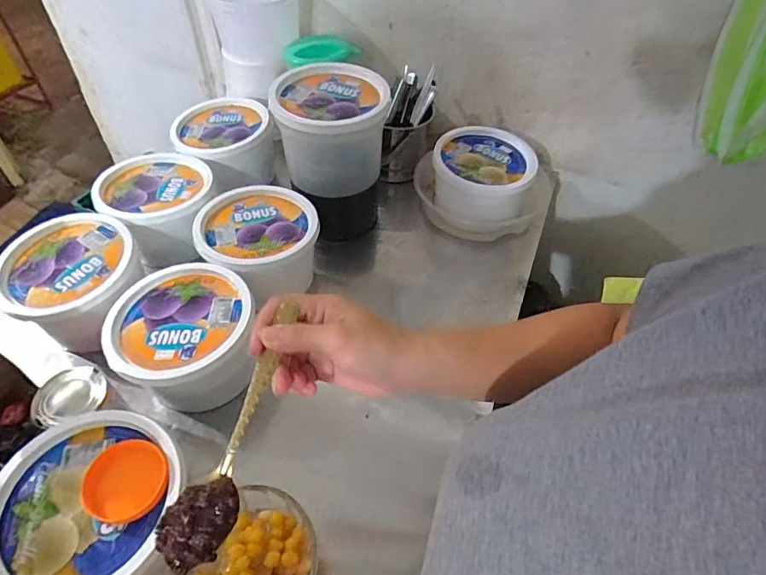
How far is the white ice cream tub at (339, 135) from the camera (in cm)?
72.9
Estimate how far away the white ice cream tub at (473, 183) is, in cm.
84.2
